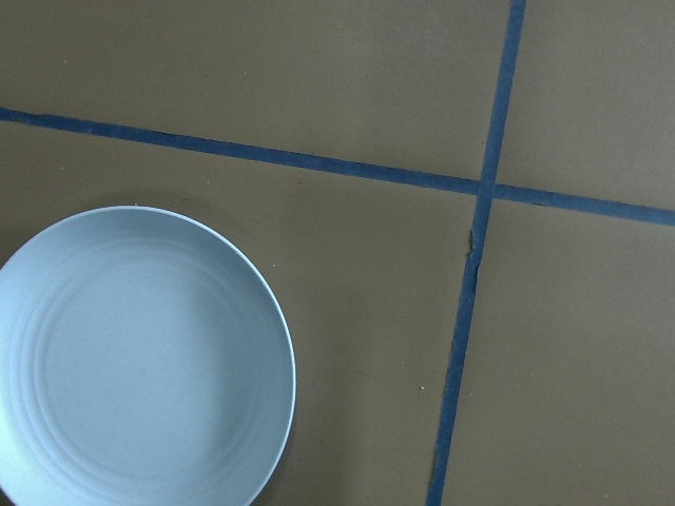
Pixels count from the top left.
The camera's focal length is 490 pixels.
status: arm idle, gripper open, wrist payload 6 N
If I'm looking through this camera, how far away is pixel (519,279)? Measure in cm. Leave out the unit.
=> 33.0
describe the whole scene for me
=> The view looks down on a brown-grey surface divided by dark blue lines that cross right of centre. A plain, pale round dish sits at the lower left, partly cut off by the frame, and it looks empty. Nothing else is resting on the surface in view.
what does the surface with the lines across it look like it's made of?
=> It looks like ceramic or stone tile with dark grout.
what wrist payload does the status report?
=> The status reports a wrist payload of 6 N.
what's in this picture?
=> A pale, round plate or shallow dish sitting on a brownish tiled surface with dark blue lines between the tiles.
